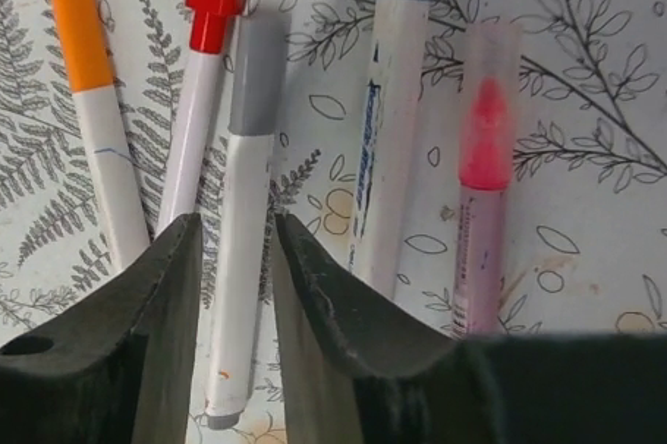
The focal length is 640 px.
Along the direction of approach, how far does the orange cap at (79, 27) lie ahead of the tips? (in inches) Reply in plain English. Estimated 2.3 in.
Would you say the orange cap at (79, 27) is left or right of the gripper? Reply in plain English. For the orange cap at (79, 27), it's left.
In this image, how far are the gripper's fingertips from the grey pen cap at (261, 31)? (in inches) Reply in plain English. I estimate 2.0 in.
